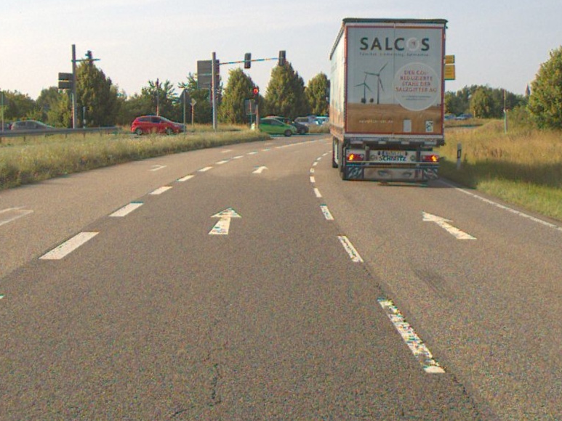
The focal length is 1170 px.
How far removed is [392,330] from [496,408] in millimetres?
2318

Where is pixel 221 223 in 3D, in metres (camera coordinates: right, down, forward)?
(-0.91, 0.20, 17.95)

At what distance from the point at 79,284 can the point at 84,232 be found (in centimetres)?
523

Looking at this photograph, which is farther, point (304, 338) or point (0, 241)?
point (0, 241)

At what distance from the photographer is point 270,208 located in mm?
21291

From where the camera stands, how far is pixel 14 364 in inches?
299

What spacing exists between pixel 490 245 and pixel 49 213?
7980mm

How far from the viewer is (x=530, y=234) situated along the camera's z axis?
17.0m

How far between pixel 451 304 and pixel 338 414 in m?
4.03

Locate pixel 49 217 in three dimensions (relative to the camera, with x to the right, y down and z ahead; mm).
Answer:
(-3722, 106, 18944)

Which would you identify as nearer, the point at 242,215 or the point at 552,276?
the point at 552,276

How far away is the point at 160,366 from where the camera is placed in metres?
7.50

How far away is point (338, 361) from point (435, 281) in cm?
405

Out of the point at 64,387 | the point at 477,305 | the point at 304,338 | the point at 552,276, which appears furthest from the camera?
the point at 552,276

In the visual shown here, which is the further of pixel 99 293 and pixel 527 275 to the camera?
pixel 527 275

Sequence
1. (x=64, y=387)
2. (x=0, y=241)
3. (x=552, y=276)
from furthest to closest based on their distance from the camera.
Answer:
(x=0, y=241) > (x=552, y=276) > (x=64, y=387)

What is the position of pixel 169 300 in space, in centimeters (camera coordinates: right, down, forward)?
(-97, 75, 1027)

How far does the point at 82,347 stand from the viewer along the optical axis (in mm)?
8143

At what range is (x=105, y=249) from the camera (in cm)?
1440

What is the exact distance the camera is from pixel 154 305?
995 cm

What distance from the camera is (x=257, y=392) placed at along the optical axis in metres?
6.92

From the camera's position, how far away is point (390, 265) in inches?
512

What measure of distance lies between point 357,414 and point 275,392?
0.62 m
